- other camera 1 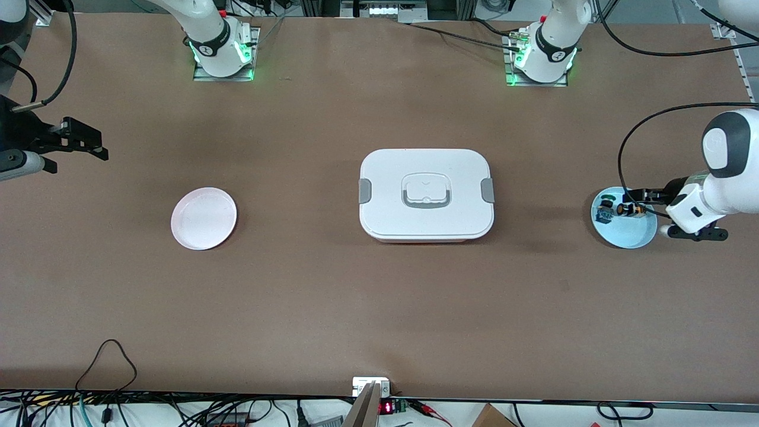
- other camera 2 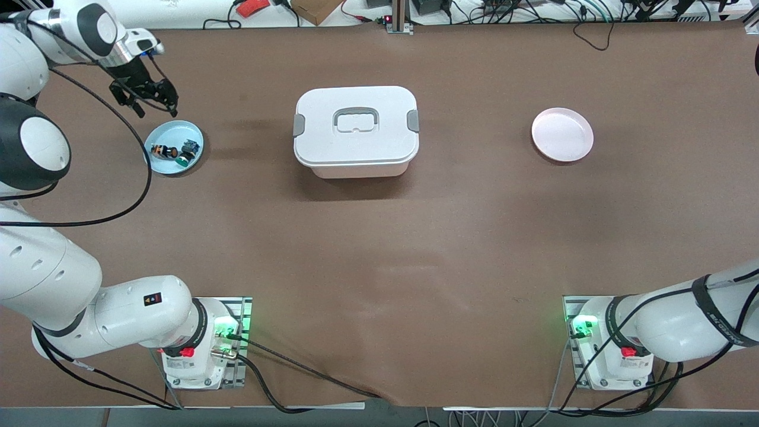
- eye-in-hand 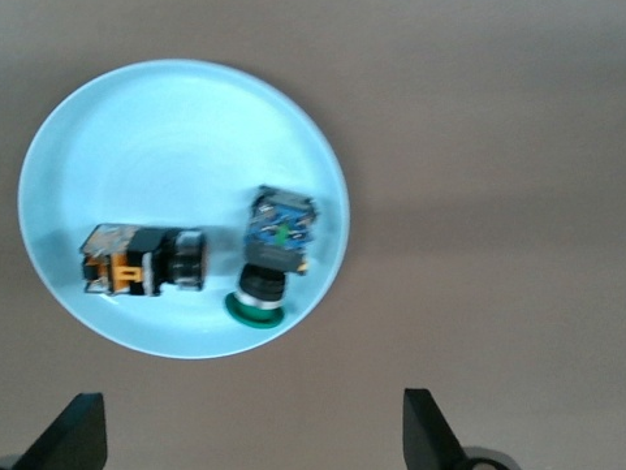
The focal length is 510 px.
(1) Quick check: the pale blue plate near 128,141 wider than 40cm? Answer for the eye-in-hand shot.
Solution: No.
